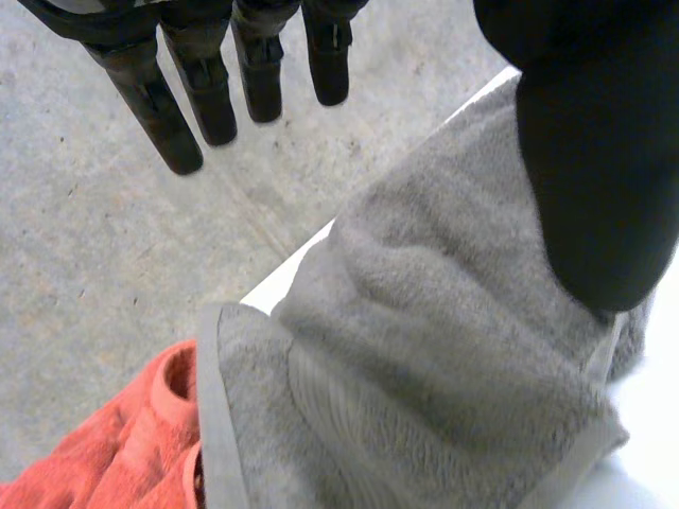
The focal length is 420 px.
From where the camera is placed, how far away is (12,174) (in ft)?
1.665

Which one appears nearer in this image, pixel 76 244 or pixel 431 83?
pixel 76 244

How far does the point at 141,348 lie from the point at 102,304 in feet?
0.264

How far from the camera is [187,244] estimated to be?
60.5 cm

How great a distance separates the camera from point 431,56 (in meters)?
0.777

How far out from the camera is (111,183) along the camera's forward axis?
55.7cm

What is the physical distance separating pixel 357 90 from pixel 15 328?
0.608 meters

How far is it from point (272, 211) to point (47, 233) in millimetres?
301

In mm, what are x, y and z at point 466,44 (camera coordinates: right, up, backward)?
(247, 421, -812)

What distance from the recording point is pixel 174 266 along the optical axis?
599 mm

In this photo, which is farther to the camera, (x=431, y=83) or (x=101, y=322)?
(x=431, y=83)

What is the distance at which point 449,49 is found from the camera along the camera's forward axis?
2.607 ft

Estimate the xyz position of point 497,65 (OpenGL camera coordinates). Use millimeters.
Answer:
(323, 399, -854)

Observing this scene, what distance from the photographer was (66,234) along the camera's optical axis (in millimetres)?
536

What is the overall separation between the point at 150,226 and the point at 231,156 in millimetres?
157

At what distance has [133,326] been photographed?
57.8cm

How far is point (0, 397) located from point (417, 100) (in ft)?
2.547

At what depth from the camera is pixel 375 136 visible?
2.407ft

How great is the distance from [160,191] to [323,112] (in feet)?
0.940

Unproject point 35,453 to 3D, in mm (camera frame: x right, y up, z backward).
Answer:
(-394, -253, -533)
